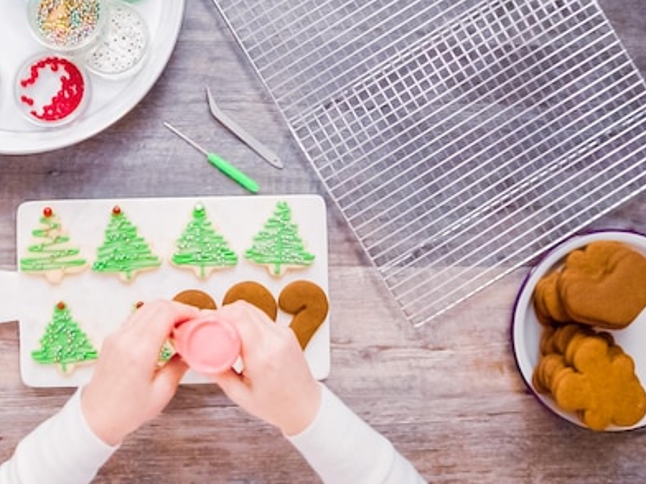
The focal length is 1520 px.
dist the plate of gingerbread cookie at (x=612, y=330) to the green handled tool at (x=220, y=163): 0.4 m
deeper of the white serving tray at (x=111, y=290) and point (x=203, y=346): The white serving tray at (x=111, y=290)
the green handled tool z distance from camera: 1.6 m
